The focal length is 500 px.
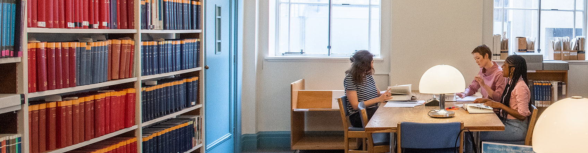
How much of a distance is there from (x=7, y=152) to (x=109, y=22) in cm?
100

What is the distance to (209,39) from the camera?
4523mm

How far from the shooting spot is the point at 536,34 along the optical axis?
5.98 m

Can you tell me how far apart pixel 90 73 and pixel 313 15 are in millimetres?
3559

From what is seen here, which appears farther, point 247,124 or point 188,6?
point 247,124

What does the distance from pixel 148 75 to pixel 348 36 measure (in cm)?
315

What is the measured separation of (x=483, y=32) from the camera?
5590mm

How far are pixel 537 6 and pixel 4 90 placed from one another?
563cm

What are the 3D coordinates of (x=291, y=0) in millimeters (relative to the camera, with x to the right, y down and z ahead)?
(-33, -903, 5940)

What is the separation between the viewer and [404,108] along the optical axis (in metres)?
4.21

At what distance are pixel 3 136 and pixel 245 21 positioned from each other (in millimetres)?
3572

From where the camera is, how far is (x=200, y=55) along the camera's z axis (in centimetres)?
401

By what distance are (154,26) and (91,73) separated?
2.32ft

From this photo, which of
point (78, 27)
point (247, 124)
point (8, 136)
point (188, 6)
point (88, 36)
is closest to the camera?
point (8, 136)

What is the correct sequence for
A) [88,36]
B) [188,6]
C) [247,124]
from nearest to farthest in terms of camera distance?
[88,36]
[188,6]
[247,124]

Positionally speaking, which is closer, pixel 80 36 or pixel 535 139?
pixel 535 139

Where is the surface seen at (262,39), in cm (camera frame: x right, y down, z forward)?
(-36, -43, 575)

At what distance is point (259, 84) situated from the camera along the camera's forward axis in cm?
583

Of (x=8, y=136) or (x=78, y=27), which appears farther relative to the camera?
(x=78, y=27)

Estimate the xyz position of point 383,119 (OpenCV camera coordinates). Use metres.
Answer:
(0.65, 0.31, 3.61)

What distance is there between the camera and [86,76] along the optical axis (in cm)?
273

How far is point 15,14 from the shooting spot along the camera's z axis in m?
2.20

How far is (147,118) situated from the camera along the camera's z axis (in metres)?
3.36
